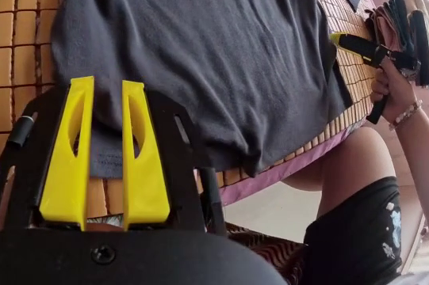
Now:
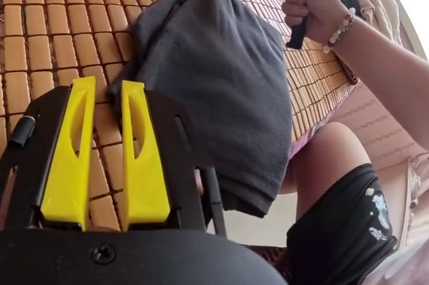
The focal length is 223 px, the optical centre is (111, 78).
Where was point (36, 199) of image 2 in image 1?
on the gripper
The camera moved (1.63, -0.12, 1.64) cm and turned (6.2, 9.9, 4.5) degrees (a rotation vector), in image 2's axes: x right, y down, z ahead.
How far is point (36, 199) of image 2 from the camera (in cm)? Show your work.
In image 1: it moves with the camera, so can't triangulate
Depth ≈ 6.3 cm
